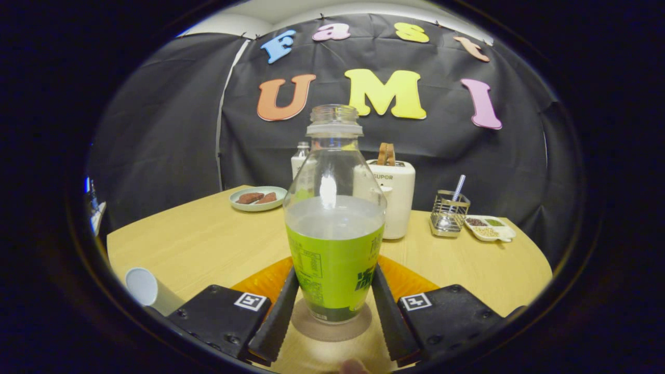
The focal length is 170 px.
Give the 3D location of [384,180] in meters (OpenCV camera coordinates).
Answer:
(0.086, -0.021, 0.295)

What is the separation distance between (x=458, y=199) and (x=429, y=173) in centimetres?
21.4

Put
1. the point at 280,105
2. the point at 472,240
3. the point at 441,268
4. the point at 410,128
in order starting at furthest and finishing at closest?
the point at 280,105 > the point at 410,128 > the point at 472,240 > the point at 441,268

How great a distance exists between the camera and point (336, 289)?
0.094 m

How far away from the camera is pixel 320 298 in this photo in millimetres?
100

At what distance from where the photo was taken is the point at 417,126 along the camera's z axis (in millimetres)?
518

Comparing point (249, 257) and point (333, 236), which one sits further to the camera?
point (249, 257)

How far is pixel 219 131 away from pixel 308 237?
1.098 metres

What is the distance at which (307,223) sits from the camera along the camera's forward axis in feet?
0.283

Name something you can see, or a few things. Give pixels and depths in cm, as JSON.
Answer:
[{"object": "table", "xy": [208, 239], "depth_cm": 28.5}, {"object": "bottle", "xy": [333, 229], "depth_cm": 8.4}]

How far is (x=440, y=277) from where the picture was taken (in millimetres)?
201

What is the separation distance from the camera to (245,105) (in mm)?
698

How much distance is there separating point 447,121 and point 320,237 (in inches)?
25.60

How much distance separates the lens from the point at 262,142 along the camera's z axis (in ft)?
2.329

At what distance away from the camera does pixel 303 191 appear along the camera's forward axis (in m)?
0.091

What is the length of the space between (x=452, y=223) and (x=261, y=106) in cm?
94.6

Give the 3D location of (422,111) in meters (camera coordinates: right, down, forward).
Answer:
(0.321, -0.338, 0.500)

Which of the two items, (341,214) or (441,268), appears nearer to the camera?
(341,214)
